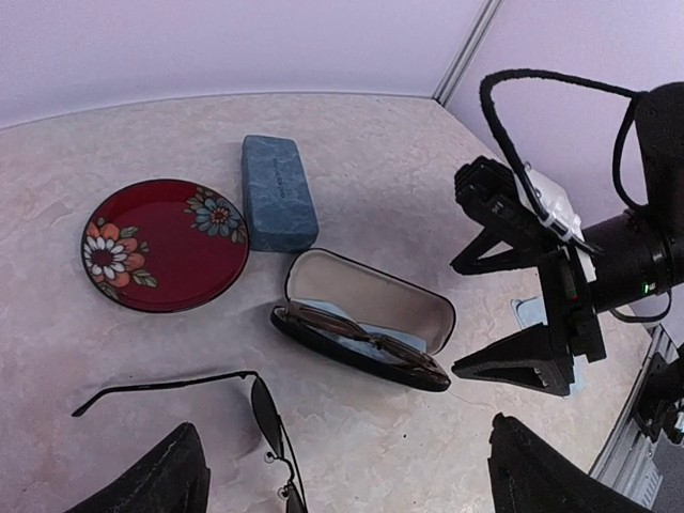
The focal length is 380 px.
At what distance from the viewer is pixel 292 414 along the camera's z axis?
27.6cm

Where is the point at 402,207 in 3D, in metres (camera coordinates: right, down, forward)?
(0.078, -0.066, 0.495)

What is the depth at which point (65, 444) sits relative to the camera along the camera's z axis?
194mm

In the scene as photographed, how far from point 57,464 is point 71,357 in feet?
0.28

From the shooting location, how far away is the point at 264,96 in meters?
0.57

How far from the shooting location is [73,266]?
28.2cm

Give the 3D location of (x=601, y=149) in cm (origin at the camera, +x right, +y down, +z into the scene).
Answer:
(51.2, -21.5, 60.8)

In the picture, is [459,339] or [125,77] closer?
[459,339]

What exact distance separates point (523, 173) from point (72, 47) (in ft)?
1.76

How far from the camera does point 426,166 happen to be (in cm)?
59.1

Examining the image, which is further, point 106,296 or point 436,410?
point 436,410

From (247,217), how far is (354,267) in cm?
12.0

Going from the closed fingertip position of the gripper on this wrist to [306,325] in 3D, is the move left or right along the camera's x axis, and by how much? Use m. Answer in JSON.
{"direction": "left", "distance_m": 0.029}

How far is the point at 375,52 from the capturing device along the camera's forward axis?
66.5 centimetres

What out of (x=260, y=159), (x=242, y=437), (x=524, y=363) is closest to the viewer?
(x=524, y=363)

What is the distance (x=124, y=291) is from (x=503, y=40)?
86.5cm

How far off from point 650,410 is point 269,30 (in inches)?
32.23

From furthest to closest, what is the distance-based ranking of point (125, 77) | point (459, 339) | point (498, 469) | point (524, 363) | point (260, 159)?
1. point (125, 77)
2. point (260, 159)
3. point (459, 339)
4. point (524, 363)
5. point (498, 469)

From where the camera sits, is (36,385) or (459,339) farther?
(459,339)

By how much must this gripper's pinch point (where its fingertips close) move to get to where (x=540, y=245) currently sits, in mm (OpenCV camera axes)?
(104, -57, 90)

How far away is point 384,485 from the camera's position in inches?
10.20

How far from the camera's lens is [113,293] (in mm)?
268

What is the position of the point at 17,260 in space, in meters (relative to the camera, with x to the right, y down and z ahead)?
(-0.303, 0.003, 0.260)

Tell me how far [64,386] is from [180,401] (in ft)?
0.31

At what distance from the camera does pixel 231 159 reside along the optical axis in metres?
0.44

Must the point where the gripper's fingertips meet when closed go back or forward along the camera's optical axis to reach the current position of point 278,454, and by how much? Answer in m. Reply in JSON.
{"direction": "forward", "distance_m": 0.130}

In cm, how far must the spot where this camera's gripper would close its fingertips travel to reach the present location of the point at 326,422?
20.3
